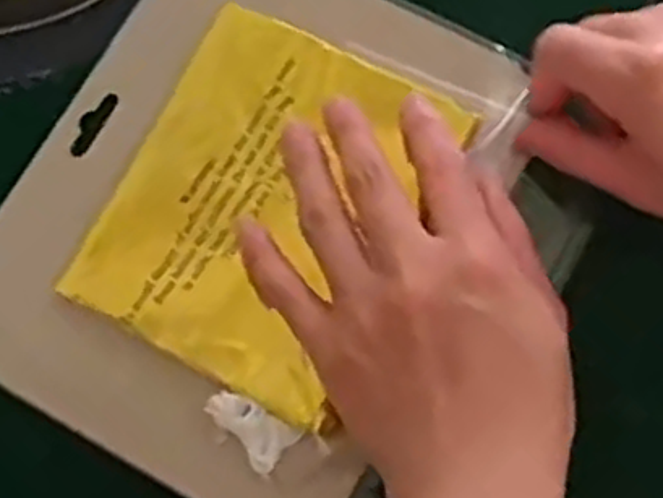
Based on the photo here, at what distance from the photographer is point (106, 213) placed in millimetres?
375

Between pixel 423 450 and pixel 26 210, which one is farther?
pixel 26 210

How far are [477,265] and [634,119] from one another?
6.6 cm

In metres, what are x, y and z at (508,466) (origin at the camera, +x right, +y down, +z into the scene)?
(0.053, 0.065, 0.307)

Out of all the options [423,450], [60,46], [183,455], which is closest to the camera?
[423,450]

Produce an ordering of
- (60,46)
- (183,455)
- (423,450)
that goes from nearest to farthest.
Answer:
(423,450), (183,455), (60,46)

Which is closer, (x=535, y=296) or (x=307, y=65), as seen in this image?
(x=535, y=296)

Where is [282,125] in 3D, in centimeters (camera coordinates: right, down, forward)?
(-1.8, -4.6, 38.1)

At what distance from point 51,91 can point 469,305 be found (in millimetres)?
201

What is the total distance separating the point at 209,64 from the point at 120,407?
130 mm

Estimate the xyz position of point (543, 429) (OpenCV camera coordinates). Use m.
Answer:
(0.065, 0.054, 0.310)

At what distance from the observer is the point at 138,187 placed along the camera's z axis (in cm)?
37.8

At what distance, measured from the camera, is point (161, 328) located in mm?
363

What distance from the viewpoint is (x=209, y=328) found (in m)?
0.362

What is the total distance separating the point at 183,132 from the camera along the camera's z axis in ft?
1.256

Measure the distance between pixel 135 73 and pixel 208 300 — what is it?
0.324 feet

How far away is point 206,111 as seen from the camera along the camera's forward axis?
15.13 inches

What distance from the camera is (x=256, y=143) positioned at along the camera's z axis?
382 millimetres

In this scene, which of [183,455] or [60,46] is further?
[60,46]

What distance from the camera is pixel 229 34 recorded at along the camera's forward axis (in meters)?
0.387

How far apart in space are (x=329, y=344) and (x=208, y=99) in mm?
111

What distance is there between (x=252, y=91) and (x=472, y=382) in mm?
145

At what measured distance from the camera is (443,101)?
0.376 m
